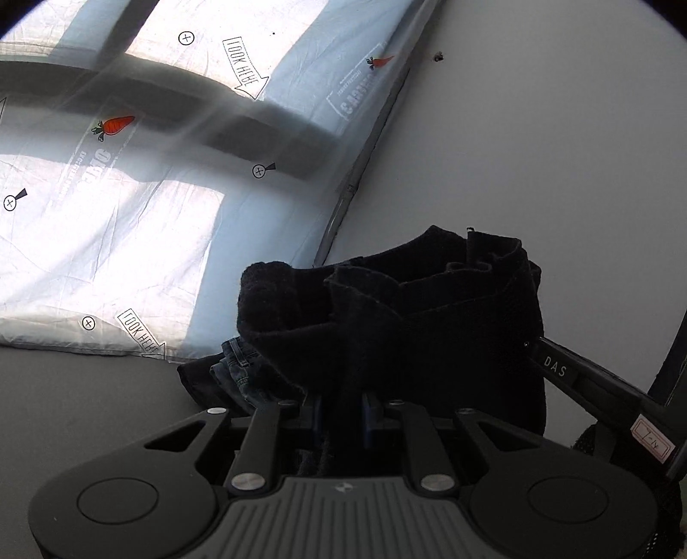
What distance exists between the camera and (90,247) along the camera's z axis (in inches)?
16.97

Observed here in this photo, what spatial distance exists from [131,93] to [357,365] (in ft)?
1.80

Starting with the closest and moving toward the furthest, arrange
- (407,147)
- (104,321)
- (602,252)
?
(602,252), (104,321), (407,147)

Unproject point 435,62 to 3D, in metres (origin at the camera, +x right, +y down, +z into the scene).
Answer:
(0.217, -0.597, 0.569)

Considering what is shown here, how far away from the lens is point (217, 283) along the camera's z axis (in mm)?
635

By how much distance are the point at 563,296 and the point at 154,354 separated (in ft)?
2.53

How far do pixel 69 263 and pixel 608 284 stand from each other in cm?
88.3

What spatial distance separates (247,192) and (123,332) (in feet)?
1.27

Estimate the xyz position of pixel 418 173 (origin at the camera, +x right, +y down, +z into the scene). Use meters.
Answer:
(0.155, -0.289, 0.607)

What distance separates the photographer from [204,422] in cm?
8.5

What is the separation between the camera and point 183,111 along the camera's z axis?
1.347ft

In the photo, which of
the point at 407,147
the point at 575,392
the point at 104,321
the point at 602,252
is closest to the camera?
the point at 575,392

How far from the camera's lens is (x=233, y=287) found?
2.162 ft

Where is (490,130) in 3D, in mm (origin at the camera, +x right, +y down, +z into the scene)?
(278, -348, 493)

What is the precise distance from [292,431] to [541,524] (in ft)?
0.24

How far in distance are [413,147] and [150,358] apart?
28.33 inches

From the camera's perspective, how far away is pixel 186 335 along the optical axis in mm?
653

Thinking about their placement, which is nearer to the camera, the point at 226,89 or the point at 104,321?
the point at 226,89

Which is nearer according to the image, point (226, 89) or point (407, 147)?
point (226, 89)

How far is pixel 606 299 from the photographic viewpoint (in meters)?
0.35

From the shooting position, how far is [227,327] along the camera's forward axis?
0.69m

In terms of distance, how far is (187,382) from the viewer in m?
0.53

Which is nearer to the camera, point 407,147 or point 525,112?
point 525,112
